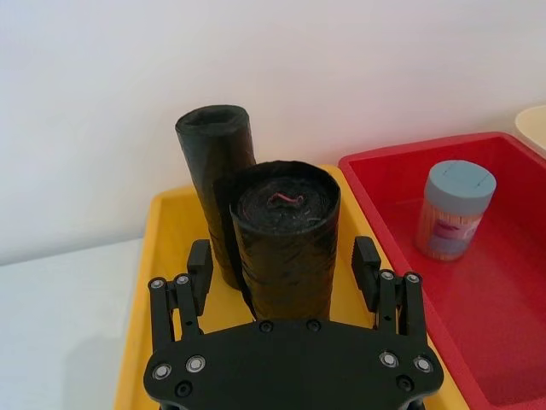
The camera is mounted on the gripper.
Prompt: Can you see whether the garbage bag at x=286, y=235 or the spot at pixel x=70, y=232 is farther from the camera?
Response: The spot at pixel x=70, y=232.

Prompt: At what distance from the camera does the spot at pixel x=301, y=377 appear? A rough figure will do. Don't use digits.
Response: One hundred three millimetres.

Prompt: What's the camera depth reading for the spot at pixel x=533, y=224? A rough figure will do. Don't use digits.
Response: Three hundred twenty-nine millimetres.

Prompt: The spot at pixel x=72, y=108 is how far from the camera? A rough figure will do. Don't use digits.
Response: Three hundred five millimetres.

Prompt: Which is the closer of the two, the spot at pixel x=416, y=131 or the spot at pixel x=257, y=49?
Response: The spot at pixel x=257, y=49.

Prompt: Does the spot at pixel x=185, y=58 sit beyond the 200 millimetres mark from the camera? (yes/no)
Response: Yes.

